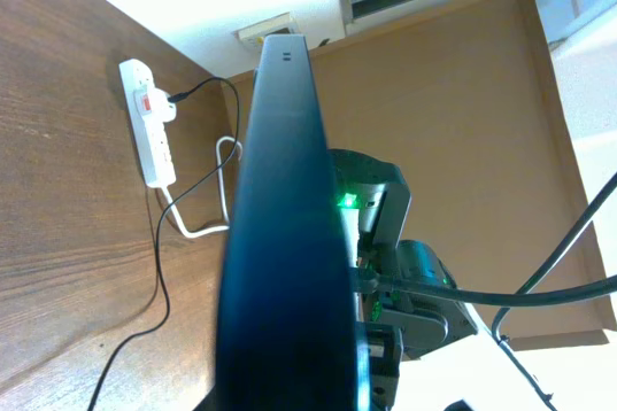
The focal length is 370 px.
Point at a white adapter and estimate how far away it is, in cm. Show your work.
Pixel: (153, 110)
Endpoints: (141, 63), (168, 183)
Size in pixels = √((168 − 141)² + (183 − 63)²) = 123 px
Real size ≈ 20.2 cm
Depth = focal length × real size ÷ size in pixels = 370 × 20.2 ÷ 123 = 60.8 cm
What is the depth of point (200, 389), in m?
0.610
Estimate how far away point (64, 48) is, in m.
0.480
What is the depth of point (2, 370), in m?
0.321
